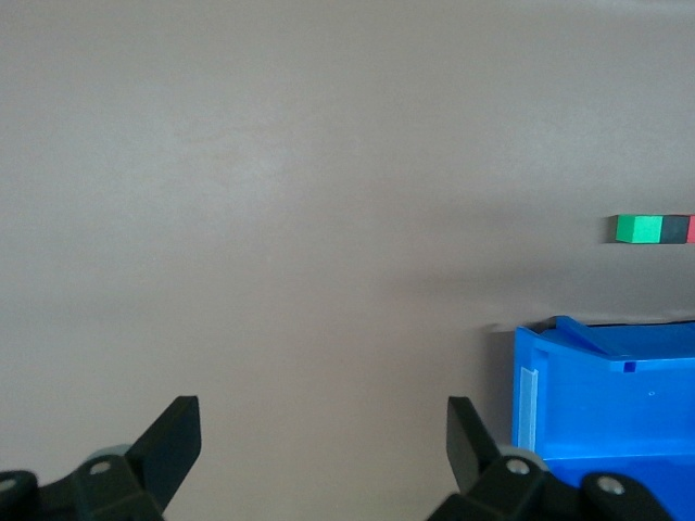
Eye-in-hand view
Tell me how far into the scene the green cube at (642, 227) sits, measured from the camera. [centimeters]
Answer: 53.0
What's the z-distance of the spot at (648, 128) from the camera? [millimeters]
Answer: 539
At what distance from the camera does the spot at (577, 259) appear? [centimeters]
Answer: 56.9
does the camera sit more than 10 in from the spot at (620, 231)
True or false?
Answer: true
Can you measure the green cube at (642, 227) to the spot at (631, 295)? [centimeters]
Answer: 10.2
